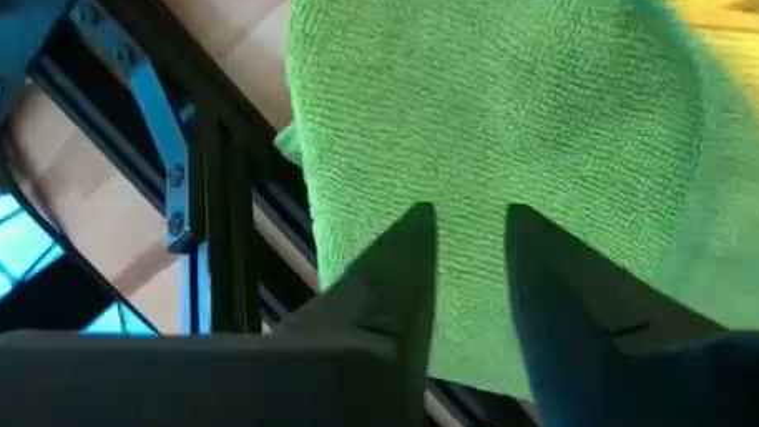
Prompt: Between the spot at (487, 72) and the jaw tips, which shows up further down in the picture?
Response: the jaw tips

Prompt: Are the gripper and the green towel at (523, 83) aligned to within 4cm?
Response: yep

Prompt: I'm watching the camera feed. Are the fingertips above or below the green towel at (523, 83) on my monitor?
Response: below

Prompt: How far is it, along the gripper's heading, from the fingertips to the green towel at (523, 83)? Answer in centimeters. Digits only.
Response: 2.8

